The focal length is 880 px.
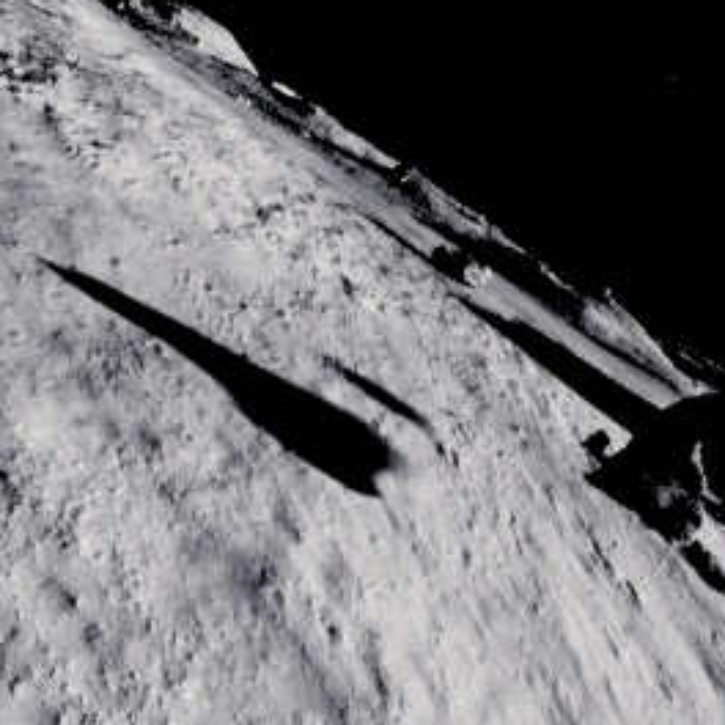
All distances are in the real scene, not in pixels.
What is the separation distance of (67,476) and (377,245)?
24381 mm

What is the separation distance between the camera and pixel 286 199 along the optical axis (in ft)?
96.5

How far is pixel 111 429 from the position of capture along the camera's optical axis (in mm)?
11920

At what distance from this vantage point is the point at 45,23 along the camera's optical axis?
26510 millimetres

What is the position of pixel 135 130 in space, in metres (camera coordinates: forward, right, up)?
(23.31, -5.39, 5.89)

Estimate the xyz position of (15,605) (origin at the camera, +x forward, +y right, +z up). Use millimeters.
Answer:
(8678, -2810, -2015)

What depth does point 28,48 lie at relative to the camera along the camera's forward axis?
22604 millimetres

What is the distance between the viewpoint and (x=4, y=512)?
9498 mm

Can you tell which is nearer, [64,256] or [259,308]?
[64,256]

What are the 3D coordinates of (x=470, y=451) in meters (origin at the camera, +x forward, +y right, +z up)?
(21.60, 2.77, -2.12)

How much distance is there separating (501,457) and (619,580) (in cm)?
427

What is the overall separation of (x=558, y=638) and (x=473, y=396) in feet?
34.2

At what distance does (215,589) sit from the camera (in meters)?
10.7

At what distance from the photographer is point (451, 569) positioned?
1546 centimetres

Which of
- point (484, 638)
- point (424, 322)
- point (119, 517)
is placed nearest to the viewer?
point (119, 517)

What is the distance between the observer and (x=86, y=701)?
8.36 metres

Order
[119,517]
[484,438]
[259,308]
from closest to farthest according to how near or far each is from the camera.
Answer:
[119,517], [259,308], [484,438]

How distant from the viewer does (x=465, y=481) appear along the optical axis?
1959 cm

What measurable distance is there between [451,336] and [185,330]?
15.0 m

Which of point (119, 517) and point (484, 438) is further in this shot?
point (484, 438)

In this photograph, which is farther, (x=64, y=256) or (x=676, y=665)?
(x=676, y=665)

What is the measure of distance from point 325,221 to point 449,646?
20.0 metres

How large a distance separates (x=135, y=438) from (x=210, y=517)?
1.40 meters
